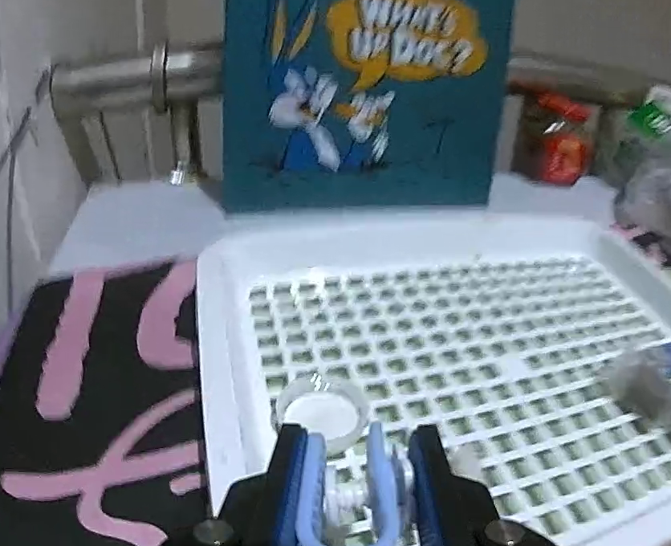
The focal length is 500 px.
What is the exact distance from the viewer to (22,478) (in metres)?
0.186

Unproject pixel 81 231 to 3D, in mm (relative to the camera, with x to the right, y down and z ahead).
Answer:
(-229, -40, 402)

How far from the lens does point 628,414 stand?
0.733ft

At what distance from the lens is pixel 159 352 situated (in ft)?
0.886

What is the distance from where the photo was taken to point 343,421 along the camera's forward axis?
0.219m

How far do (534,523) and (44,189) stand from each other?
1.505 feet

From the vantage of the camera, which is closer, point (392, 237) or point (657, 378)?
point (657, 378)

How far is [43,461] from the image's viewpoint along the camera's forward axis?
197 millimetres

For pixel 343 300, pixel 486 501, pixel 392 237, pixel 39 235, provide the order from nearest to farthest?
pixel 486 501 → pixel 343 300 → pixel 392 237 → pixel 39 235

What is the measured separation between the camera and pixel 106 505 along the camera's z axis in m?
0.183

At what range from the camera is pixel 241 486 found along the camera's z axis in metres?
0.096

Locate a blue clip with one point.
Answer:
[346, 539]

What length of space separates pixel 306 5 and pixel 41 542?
1.342 feet

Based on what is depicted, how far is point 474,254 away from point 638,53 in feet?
6.496

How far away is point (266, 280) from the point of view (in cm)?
31.9

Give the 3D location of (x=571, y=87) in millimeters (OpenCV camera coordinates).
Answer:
(298, -244, 552)

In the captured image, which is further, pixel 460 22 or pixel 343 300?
pixel 460 22

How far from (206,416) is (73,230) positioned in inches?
11.89
